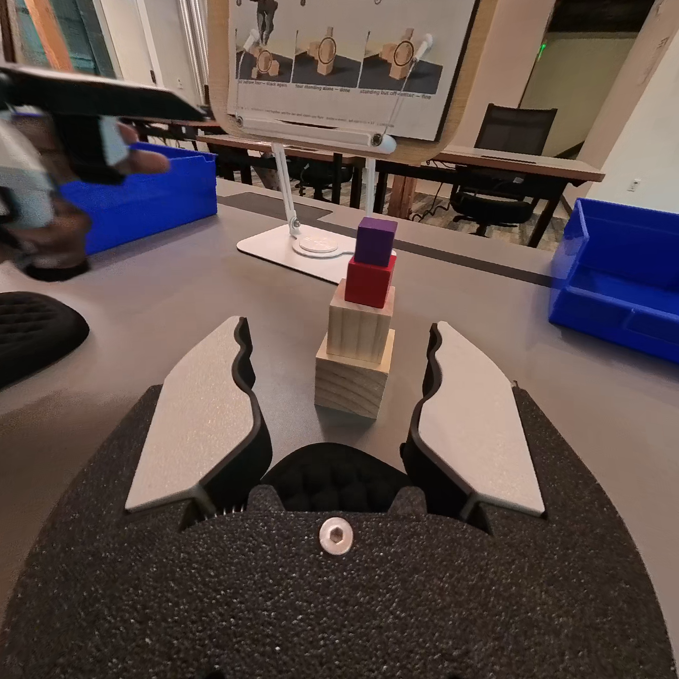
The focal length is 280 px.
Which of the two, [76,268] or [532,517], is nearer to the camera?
[532,517]

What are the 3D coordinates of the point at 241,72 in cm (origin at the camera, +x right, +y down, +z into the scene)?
(-12.2, -33.4, 35.7)

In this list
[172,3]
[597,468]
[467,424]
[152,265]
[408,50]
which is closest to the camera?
[467,424]

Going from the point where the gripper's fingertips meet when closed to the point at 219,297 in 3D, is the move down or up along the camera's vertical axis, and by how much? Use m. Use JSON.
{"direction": "up", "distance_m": 0.040}

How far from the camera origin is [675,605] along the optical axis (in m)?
0.144

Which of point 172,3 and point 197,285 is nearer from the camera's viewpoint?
point 197,285

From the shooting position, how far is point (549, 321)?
13.71 inches

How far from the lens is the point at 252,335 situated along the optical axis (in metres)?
0.285

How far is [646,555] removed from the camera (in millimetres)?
161

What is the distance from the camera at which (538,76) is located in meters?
4.542

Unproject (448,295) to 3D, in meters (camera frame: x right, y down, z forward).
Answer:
(0.148, -0.060, 0.386)

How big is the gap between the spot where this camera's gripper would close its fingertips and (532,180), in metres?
1.794

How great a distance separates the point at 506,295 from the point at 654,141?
4.542 meters

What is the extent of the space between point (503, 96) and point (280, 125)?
641.5 cm

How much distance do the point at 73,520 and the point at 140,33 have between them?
7045 millimetres

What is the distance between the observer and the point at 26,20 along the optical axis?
377.9 cm

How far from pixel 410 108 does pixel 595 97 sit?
6.430m

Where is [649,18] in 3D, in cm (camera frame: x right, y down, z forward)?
(383.5, -396.2, 352.1)

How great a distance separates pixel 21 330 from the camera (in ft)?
0.774

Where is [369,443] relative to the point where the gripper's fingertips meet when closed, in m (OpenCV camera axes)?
(0.021, 0.083, 0.058)

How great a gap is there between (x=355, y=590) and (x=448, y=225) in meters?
3.540

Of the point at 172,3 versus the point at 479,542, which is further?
the point at 172,3

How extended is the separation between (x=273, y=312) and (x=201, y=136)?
2457 millimetres

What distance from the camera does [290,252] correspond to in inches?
17.48

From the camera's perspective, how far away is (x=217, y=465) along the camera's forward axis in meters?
0.064

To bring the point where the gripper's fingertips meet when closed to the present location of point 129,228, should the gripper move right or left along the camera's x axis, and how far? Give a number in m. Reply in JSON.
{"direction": "left", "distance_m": 0.312}

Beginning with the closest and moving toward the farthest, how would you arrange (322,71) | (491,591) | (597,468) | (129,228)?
(491,591), (597,468), (322,71), (129,228)
